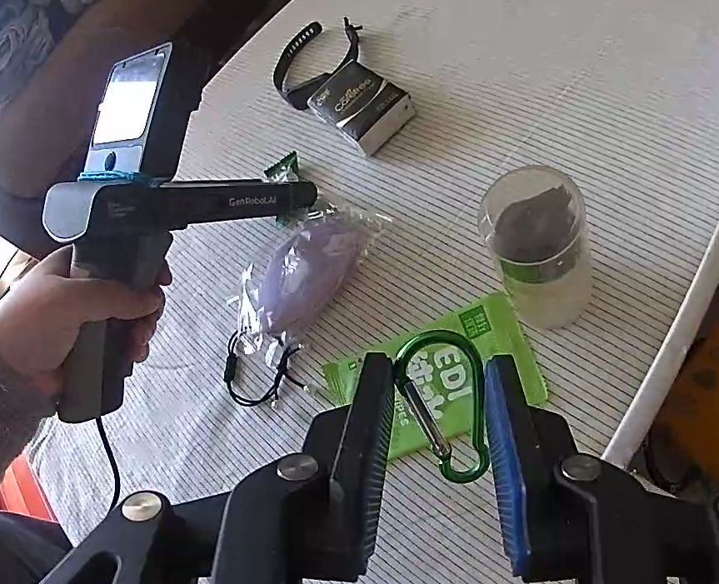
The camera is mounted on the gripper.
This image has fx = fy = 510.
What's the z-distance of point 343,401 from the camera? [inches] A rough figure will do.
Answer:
approximately 12 inches
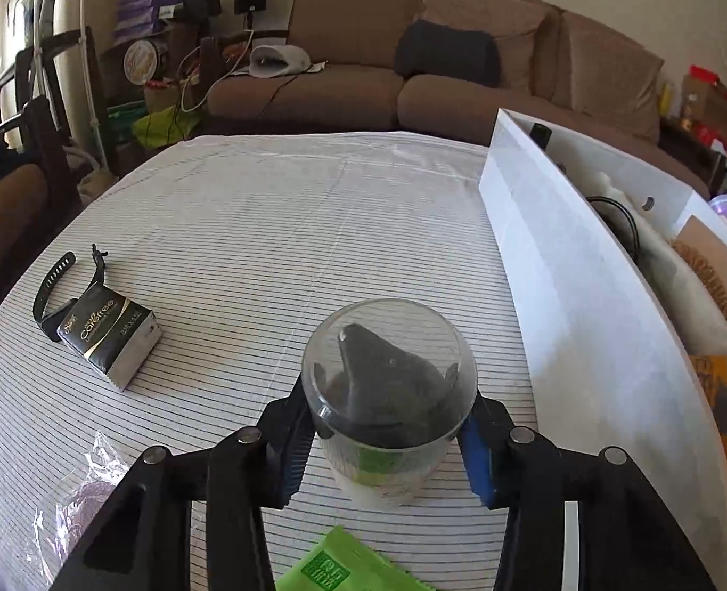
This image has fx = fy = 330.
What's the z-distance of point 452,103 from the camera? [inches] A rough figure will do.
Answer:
approximately 30 inches
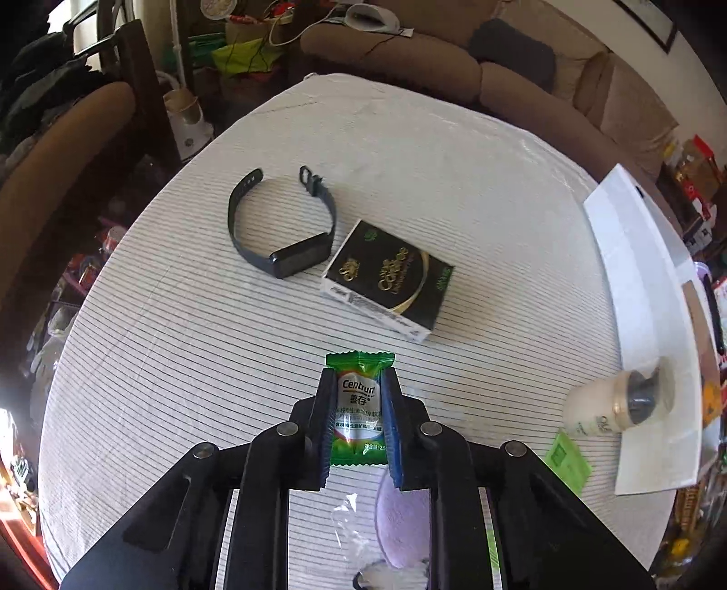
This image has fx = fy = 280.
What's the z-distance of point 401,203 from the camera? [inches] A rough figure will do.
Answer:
approximately 9 inches
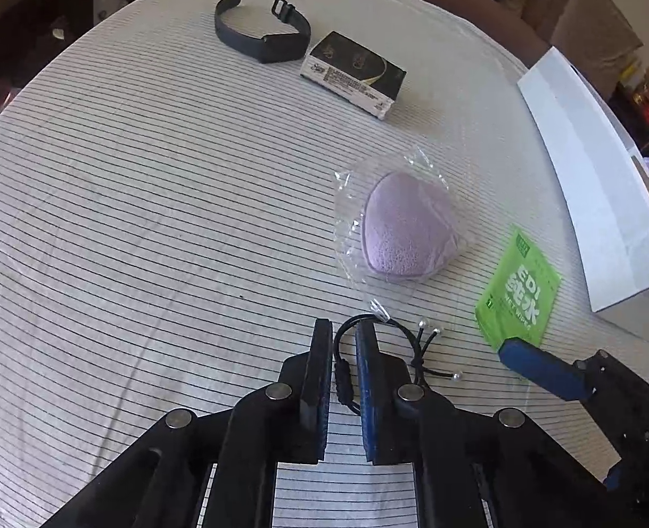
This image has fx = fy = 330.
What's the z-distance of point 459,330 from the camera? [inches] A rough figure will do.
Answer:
approximately 7 inches
